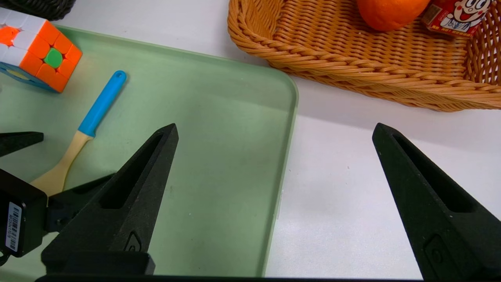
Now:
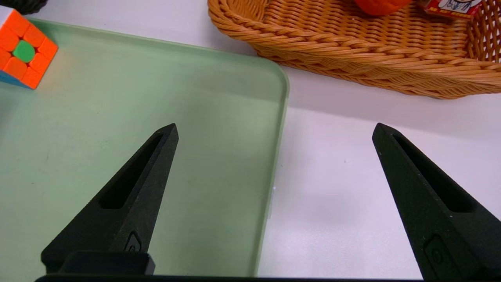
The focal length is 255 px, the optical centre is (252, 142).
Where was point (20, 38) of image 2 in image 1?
[51, 46]
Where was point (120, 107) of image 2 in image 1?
[140, 111]
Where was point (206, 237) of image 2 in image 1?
[219, 234]
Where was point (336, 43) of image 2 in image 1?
[345, 62]
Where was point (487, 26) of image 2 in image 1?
[485, 44]
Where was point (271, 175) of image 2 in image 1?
[280, 179]
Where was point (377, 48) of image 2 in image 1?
[382, 68]
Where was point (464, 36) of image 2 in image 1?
[464, 52]
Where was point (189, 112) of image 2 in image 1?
[204, 117]
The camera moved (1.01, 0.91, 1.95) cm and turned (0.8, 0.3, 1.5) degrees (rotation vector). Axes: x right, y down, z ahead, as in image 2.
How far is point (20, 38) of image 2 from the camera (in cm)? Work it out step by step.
In image 1: (51, 46)
Lens distortion: small
With the camera's turn undone = (51, 46) rotated by (-0.8, -0.3, -1.5) degrees = (47, 55)
Shift in x = 47 - 20 = 27 px
Pixels from centre = 47 - 252 = -205 px
Depth = (focal length × move right - pixels from centre × move ahead) / shift = (255 × 1.01 - (-205) × 1.95) / 27 = (257.55 - (-399.75)) / 27 = 657.3 / 27 = 24.3 cm
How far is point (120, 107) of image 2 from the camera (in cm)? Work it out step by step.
In image 1: (140, 111)
Lens distortion: small
With the camera's turn undone = (140, 111) rotated by (-0.8, -0.3, -1.5) degrees = (138, 117)
Shift in x = 138 - 120 = 18 px
Pixels from centre = 138 - 252 = -114 px
Depth = (focal length × move right - pixels from centre × move ahead) / shift = (255 × 1.01 - (-114) × 1.95) / 18 = (257.55 - (-222.3)) / 18 = 479.85 / 18 = 26.7 cm
